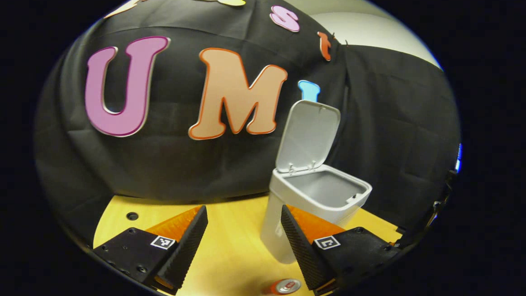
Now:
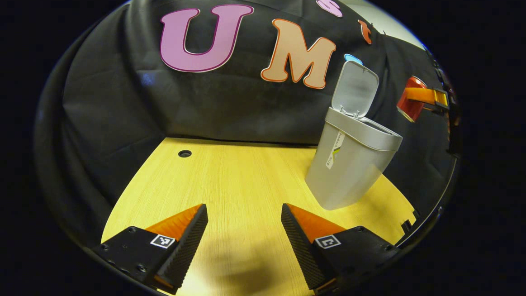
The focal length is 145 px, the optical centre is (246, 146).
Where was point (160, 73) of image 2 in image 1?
[88, 133]
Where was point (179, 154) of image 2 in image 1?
[127, 216]
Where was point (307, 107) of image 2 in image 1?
[256, 158]
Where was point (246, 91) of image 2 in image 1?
[177, 151]
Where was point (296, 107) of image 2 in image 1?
[240, 159]
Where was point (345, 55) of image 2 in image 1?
[299, 82]
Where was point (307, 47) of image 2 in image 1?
[249, 83]
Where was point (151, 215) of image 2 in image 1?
out of view
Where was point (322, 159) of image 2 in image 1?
[272, 227]
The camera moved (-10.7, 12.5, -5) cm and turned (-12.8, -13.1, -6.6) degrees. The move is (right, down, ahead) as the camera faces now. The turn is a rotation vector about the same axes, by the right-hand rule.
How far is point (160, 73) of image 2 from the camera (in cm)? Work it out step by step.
Same point in image 1: (88, 133)
Lens distortion: too large to triangulate
Depth by eye ≈ 37.2 cm
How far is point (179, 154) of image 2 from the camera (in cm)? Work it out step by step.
Same point in image 1: (127, 216)
Lens distortion: too large to triangulate
Depth by eye ≈ 53.0 cm
